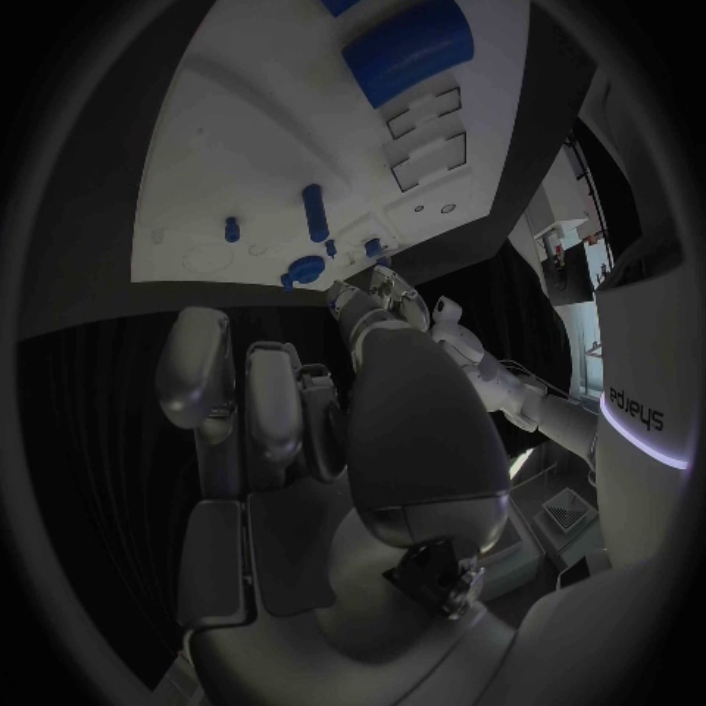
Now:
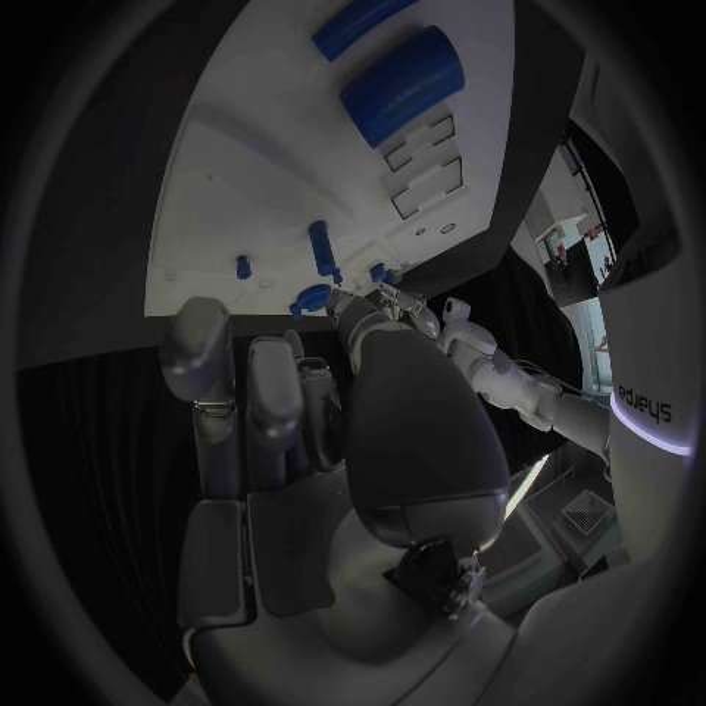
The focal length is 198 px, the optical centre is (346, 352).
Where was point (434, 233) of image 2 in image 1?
[433, 211]
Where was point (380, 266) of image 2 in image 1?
[375, 242]
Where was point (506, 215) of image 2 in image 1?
[508, 204]
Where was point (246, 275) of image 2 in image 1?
[235, 238]
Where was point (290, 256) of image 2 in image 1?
[282, 221]
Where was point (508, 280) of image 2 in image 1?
[504, 272]
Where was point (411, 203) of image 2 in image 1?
[411, 176]
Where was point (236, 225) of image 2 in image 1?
[226, 183]
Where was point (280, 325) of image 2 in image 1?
[270, 298]
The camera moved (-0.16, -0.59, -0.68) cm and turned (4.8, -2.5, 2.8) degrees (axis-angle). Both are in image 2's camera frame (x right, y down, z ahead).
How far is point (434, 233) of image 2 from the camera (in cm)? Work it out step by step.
Match in image 1: (433, 211)
Lens distortion: too large to triangulate
Depth ~ 25.4 cm
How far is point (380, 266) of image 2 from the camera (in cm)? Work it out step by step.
Match in image 1: (375, 242)
Lens distortion: too large to triangulate
Depth ~ 29.9 cm
